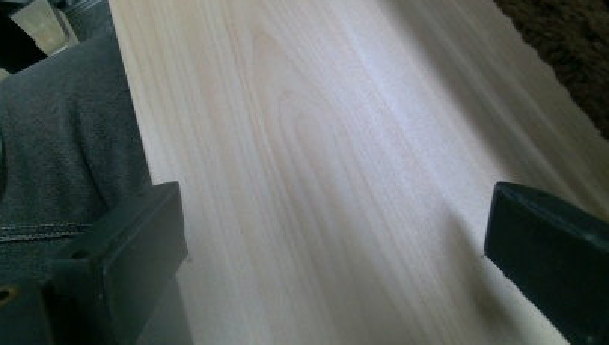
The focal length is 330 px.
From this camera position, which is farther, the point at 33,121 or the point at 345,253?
the point at 33,121

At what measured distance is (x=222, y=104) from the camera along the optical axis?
15.1cm

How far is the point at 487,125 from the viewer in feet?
0.404

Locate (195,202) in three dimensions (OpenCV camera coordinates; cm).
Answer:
(-4.7, 1.3, 14.0)

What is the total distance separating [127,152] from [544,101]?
0.283 meters

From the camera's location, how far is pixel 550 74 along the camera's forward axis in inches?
4.85

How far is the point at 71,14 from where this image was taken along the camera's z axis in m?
1.164

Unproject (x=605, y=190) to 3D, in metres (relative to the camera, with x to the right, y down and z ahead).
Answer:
(0.101, 0.006, 0.109)

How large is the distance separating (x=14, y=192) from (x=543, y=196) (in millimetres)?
320

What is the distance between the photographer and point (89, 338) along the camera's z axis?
0.188ft

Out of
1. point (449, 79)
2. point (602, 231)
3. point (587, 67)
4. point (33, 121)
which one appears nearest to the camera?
point (602, 231)

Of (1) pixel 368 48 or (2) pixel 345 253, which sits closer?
(2) pixel 345 253

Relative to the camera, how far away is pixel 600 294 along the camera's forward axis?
2.37 inches

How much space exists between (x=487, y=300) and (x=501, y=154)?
0.052 metres

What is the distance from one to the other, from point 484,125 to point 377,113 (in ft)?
0.132

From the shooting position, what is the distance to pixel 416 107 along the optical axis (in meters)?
0.131

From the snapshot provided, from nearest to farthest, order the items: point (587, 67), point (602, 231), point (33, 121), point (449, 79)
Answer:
point (602, 231) < point (587, 67) < point (449, 79) < point (33, 121)

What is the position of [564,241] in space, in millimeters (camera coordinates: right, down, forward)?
(53, 14, 66)

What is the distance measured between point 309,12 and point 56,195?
0.776 feet

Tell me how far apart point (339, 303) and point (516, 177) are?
77mm

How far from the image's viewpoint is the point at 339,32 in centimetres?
14.9

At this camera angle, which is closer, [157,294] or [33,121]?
[157,294]

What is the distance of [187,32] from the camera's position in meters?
0.169
